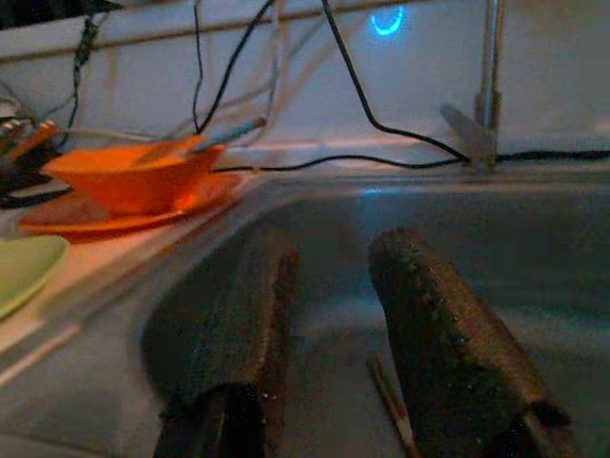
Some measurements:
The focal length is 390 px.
How far does the sink @ <534, 248> sit from the spot at pixel <123, 144> (inches)? Round it.

23

Depth reading at the sink @ <534, 248> (inches)? Round it.

16

For the spot at pixel <485, 332> and the spot at pixel <135, 232>, which is farther from the camera?

spot at pixel <135, 232>

